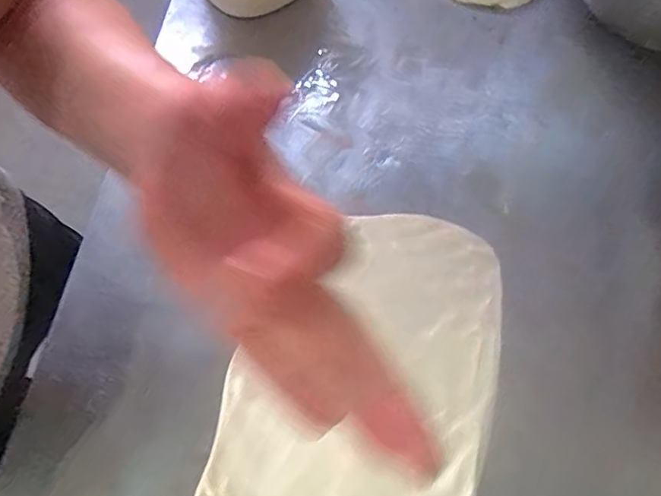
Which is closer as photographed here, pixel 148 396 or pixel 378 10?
pixel 148 396

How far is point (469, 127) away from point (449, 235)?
15.7 centimetres

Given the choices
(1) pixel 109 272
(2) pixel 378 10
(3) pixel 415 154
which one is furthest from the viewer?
(2) pixel 378 10

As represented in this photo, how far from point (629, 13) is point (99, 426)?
77.6 centimetres

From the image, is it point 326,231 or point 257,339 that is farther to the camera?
point 257,339

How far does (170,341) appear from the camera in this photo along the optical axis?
0.62 meters

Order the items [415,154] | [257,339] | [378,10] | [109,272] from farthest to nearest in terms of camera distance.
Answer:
[378,10]
[415,154]
[109,272]
[257,339]

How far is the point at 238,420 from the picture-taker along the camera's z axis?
0.57 m

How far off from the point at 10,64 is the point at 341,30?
493mm

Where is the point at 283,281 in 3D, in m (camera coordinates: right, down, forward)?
(-0.017, 0.012, 0.209)

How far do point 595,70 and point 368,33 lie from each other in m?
0.30

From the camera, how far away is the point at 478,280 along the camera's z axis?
2.045 ft

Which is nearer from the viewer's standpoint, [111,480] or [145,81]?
[145,81]

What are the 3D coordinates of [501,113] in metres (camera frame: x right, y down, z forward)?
(0.217, -0.171, 0.706)

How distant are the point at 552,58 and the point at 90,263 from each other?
24.88 inches

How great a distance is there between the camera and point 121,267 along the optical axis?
2.075 feet

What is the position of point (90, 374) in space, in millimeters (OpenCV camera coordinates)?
(-246, 129, 584)

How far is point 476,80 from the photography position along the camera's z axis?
0.73 m

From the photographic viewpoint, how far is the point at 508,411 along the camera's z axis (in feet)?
3.12

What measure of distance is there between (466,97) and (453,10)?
0.475 ft

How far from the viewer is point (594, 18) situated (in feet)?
2.37

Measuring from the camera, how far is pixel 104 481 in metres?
0.56

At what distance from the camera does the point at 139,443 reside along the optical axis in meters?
0.57
